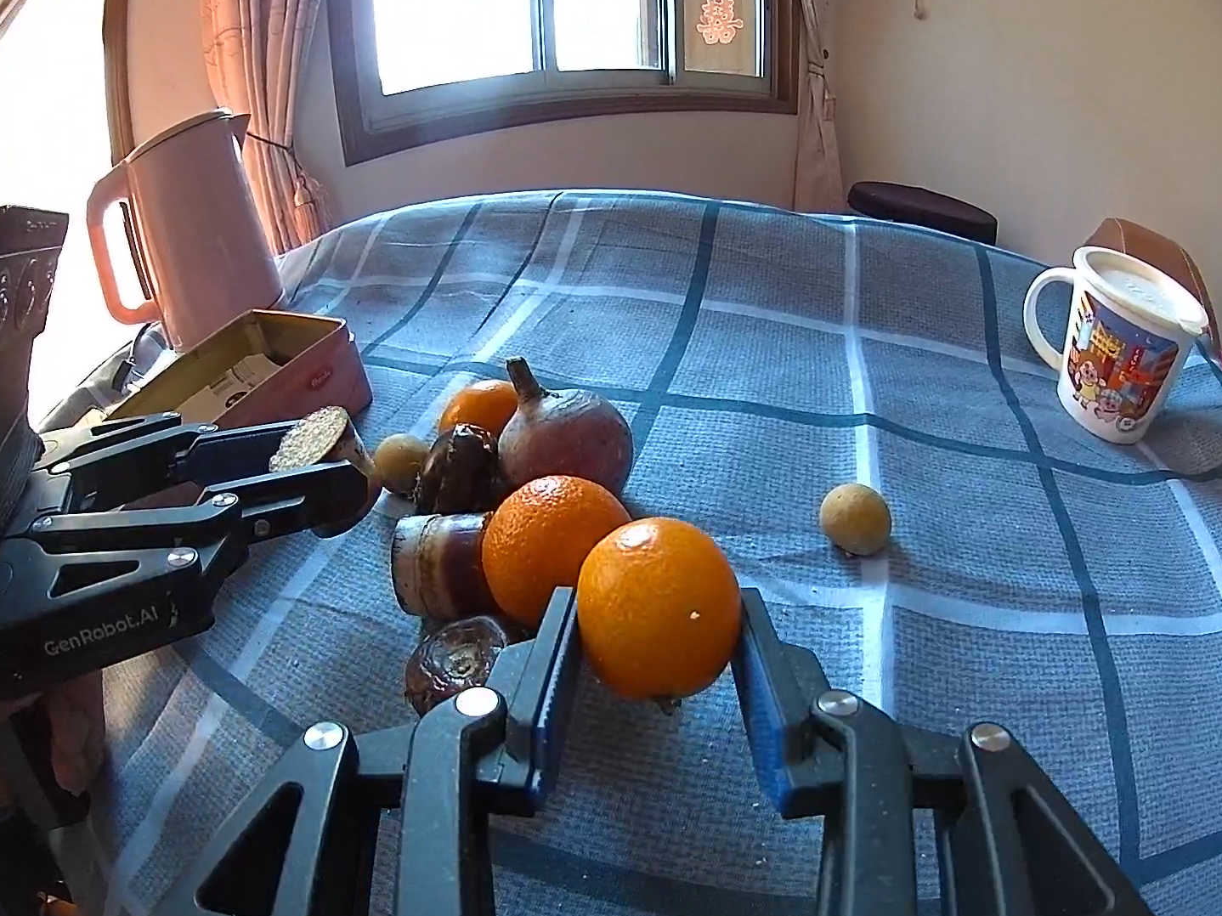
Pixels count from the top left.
If a robot misplaced the big orange seen at (657, 596) onto the pink kettle's location, which direction in the image fixes it, right or left?
=> right
Panning a tight window horizontally from the big orange seen at (657, 596) toward the pink kettle: is that a pan to the left or right?
=> left
Towing the big orange seen at (657, 596) and the pink kettle away from the lens together, is the big orange seen at (657, 596) the trailing one?
=> yes
If the camera faces along -z, as in OpenGL, which would have the larger z coordinate, the big orange seen at (657, 596) or the pink kettle?
=> the big orange
